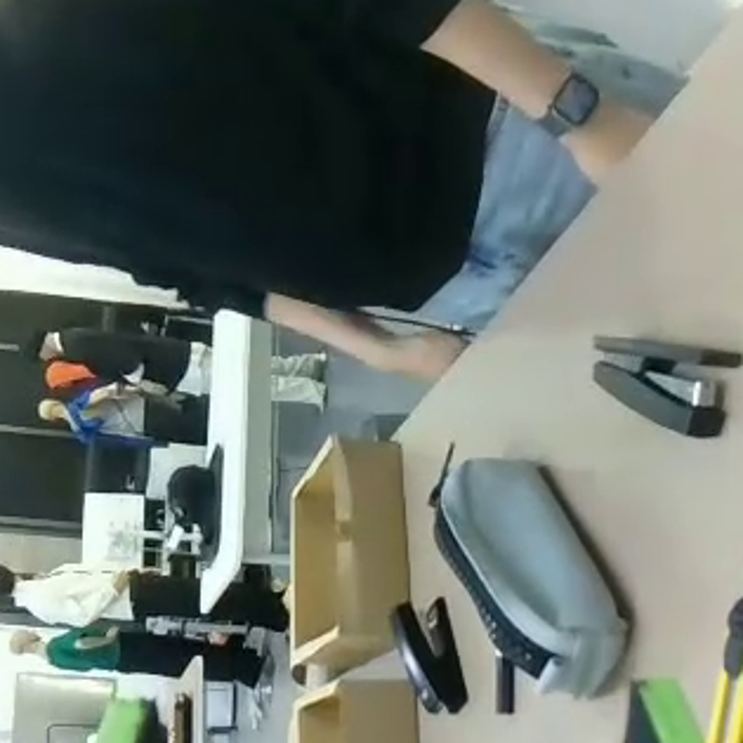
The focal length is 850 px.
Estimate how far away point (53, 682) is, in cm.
600.0
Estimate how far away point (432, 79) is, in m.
0.675
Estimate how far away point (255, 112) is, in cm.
64.9
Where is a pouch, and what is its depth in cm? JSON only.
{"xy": [529, 576], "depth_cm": 56.9}
